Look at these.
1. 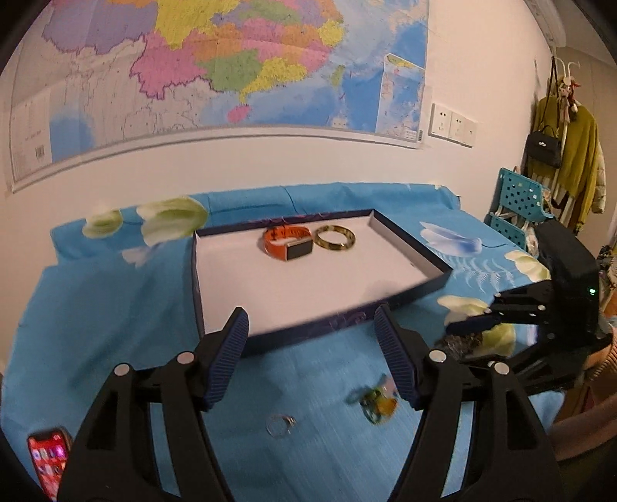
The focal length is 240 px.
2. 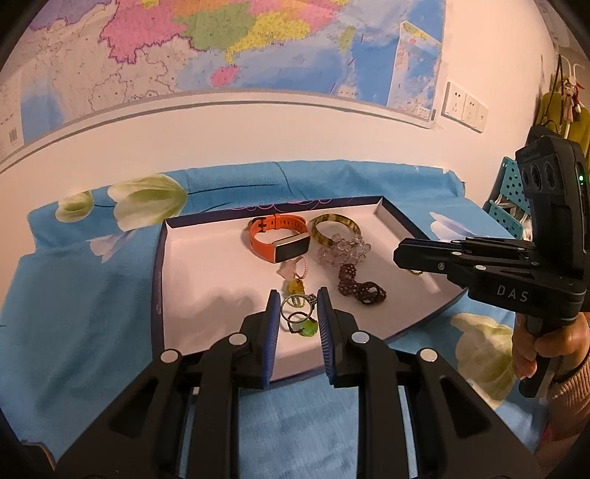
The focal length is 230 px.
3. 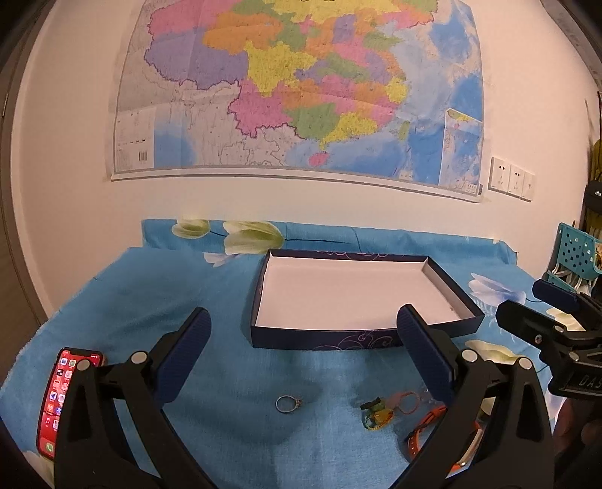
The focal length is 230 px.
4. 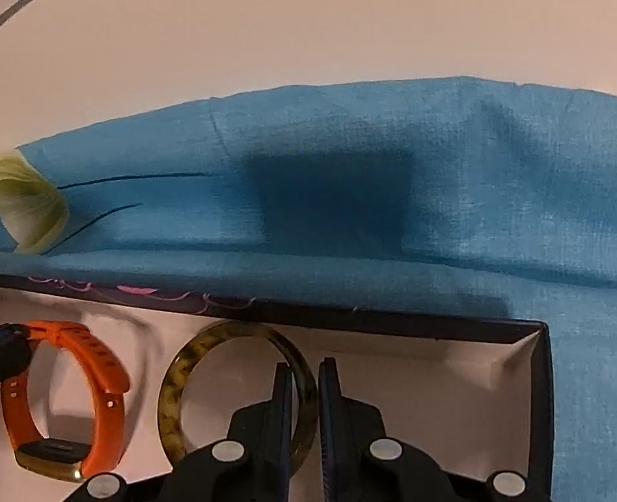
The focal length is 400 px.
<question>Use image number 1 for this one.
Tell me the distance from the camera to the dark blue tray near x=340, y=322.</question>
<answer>I'd say 207 mm.</answer>
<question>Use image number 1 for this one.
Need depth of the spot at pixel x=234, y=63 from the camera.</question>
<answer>About 269 mm from the camera.</answer>
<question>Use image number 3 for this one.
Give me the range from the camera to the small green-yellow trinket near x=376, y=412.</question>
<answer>Approximately 148 mm.</answer>
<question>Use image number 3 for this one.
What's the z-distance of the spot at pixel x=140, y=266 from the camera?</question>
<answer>About 327 mm from the camera.</answer>
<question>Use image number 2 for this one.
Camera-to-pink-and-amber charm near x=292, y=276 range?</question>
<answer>Around 214 mm.</answer>
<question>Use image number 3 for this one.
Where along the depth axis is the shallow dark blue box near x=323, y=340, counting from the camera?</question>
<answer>Close to 217 mm.</answer>
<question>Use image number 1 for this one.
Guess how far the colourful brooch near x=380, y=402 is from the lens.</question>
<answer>Roughly 150 mm from the viewpoint.</answer>
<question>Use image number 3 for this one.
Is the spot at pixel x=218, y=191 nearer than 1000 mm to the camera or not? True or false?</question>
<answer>True.</answer>
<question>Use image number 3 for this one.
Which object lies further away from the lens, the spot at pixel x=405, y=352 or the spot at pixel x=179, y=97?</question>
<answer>The spot at pixel x=179, y=97, by depth.</answer>
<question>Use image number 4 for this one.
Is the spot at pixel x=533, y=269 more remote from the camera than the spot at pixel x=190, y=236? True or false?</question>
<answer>False.</answer>
